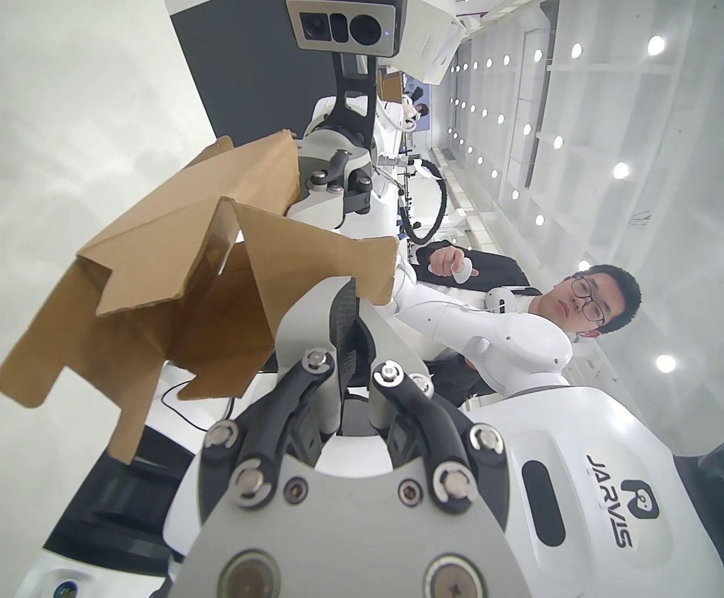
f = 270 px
Measured in 3D, the distance from the carton at pixel (169, 271) to the spot at (76, 210) is 33.6cm.
Measured in 3D, the distance from the spot at (361, 75) to the spot at (562, 345) is 44.3cm.
Measured in 3D, the distance from the spot at (454, 153) to the spot at (559, 206) is 374.1cm.
Measured in 3D, the distance from the spot at (419, 305) to the spot at (168, 17) is 62.3cm.
The depth of the spot at (454, 153) exceeds that of the carton at pixel (169, 271) by 747.4cm.
From where the picture was taken, the spot at (562, 345) is about 40.1cm away.
